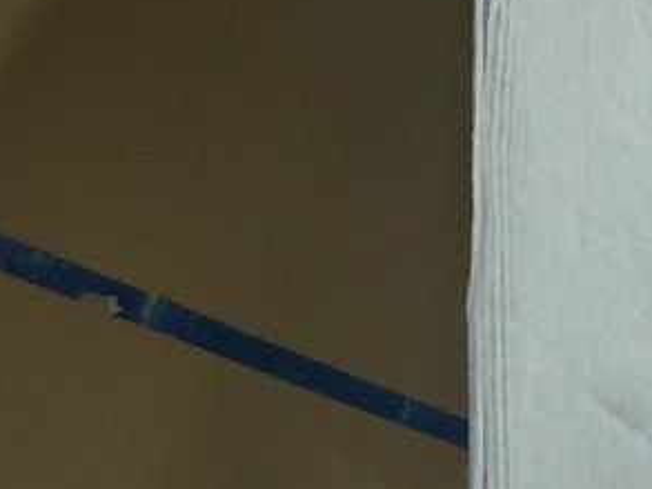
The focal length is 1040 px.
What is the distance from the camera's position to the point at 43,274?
0.997 ft

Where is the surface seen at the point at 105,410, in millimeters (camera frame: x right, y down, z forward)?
(-65, 49, 318)

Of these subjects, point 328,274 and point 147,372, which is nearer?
point 147,372

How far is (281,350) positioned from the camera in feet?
1.09

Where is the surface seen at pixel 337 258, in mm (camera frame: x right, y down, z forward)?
(4, 5, 340)

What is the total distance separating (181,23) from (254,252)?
0.243ft

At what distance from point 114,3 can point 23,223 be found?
67mm

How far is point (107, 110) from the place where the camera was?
0.30m

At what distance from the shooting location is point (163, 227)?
314 mm

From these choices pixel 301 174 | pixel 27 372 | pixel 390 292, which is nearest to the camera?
pixel 27 372

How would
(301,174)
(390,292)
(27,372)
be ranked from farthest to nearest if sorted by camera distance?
(390,292), (301,174), (27,372)

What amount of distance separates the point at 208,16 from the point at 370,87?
0.184 ft

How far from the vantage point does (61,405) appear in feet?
1.03

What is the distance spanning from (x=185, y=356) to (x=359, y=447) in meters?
0.07

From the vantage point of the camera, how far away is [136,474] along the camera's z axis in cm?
32.5

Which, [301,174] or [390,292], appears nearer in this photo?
[301,174]

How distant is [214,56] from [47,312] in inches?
3.47

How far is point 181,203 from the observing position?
0.32 m

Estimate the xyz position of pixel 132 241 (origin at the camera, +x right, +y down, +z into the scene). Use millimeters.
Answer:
(-57, -1, 311)

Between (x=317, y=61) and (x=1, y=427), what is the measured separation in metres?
0.14

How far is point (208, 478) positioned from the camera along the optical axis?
33.3 cm

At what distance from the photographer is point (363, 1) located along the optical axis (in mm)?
319
